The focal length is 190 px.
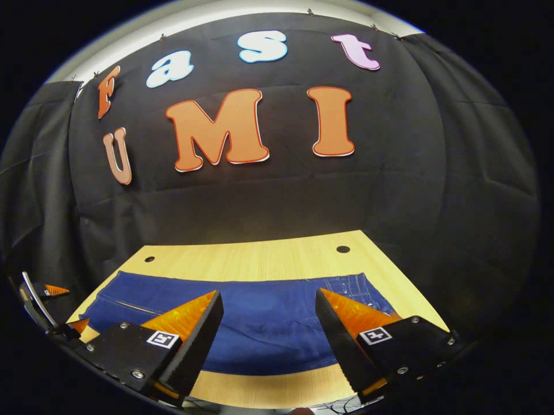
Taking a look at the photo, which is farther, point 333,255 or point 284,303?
point 333,255

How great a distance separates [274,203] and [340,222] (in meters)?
0.280

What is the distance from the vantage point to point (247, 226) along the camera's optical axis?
70.9 centimetres

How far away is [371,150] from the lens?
1.986 feet

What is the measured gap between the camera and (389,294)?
36.5 cm

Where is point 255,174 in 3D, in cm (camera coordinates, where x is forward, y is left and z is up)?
(63.1, 7.2, 13.1)

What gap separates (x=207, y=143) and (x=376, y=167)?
24.92 inches

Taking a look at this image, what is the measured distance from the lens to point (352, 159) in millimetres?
619

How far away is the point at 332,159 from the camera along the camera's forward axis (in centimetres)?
61.7

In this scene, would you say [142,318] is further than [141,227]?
No

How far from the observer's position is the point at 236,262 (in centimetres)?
61.0

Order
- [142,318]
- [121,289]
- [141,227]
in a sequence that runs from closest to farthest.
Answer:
[142,318] < [121,289] < [141,227]

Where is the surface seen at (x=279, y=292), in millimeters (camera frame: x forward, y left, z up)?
(437, -9, -251)

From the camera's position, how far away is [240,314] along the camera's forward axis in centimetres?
35.9

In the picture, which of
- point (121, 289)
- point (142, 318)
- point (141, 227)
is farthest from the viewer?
point (141, 227)

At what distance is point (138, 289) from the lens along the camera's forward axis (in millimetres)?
434

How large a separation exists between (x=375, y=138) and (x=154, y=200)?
930 millimetres

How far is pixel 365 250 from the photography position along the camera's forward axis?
0.601 m

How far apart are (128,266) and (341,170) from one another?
987 millimetres

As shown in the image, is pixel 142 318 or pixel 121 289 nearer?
pixel 142 318

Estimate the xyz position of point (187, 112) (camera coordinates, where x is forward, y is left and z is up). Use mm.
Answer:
(526, 314, 396)

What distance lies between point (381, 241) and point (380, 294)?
1.389 ft

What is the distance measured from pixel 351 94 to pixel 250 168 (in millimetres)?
502
